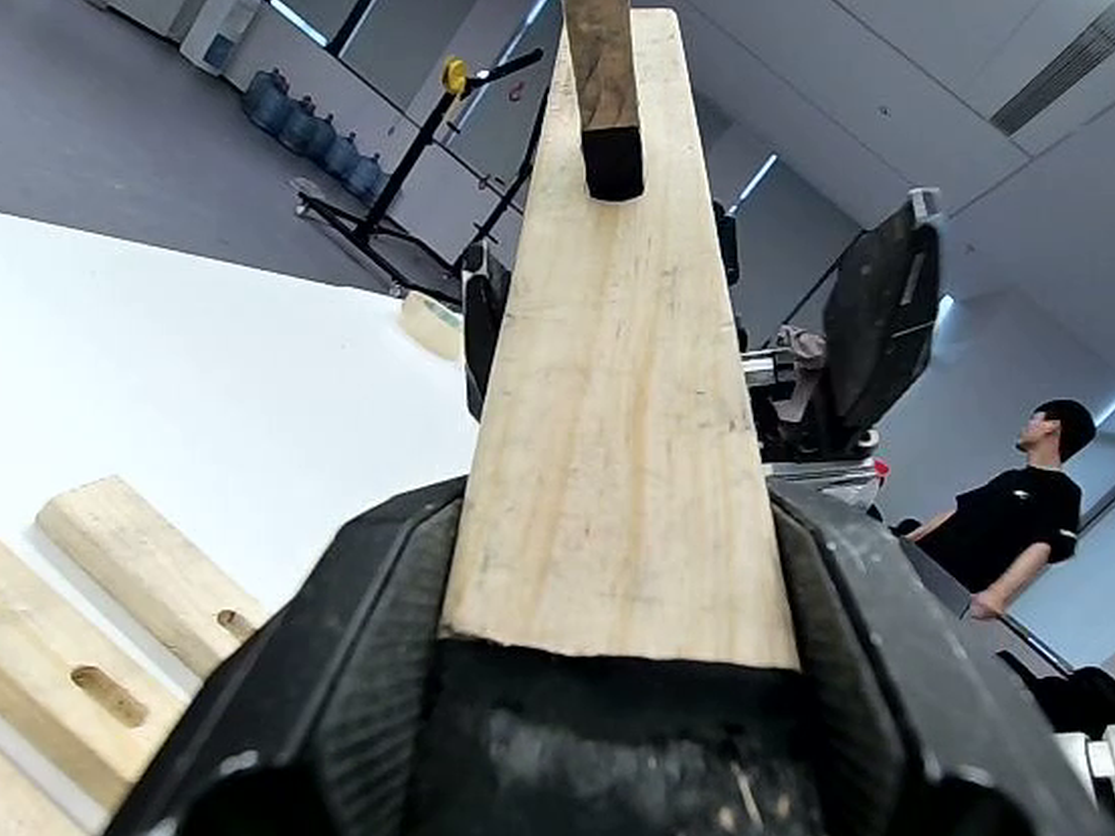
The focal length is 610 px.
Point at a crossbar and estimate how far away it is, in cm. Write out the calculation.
Position in the image: (592, 49)
Edge pixels: (575, 75), (633, 71)
Size in the image = √((633 - 575)² + (75 - 71)²) = 58 px
True size ≈ 1.0 cm
Depth = focal length × true size / size in the image = 610 × 1.0 / 58 = 10.5 cm
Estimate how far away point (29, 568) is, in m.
0.242
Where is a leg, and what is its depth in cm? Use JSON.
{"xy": [621, 350], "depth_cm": 9.7}
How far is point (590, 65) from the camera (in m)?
0.104
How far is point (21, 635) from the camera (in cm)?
22.0
